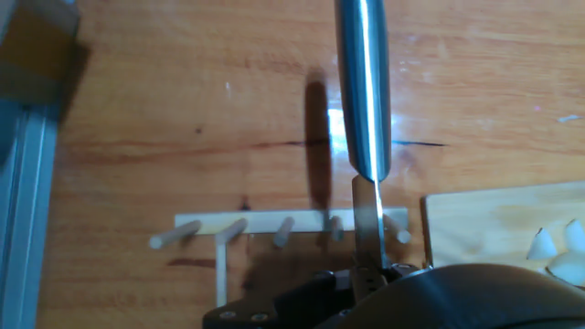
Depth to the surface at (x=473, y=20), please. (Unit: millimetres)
The depth is 390 millimetres.

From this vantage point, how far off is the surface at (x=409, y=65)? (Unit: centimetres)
It's roughly 39.1 centimetres from the lens.

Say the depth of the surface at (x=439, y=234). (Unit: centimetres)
The depth is 36.6 centimetres.

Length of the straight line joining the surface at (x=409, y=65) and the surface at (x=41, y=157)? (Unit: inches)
Around 14.4 inches.

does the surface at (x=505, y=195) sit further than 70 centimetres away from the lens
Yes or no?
No

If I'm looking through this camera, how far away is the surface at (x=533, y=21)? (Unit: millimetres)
I'd say 386 millimetres.

